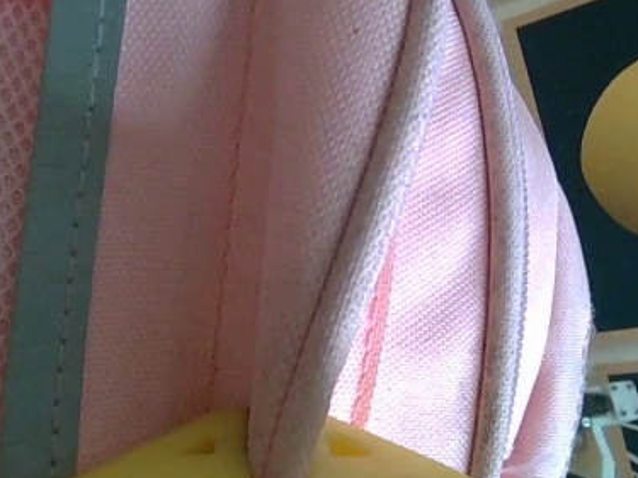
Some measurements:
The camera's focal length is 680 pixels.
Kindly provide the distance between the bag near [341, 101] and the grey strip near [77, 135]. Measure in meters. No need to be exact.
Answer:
That's roughly 0.04 m.
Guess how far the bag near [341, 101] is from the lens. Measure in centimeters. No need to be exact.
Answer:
8 cm from the camera.
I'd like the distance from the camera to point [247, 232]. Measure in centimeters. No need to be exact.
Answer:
9 cm.
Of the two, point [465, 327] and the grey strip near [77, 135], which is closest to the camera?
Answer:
Should be the grey strip near [77, 135].
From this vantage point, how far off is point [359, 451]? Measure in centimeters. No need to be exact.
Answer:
8 cm, roughly.
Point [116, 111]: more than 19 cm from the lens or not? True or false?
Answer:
False
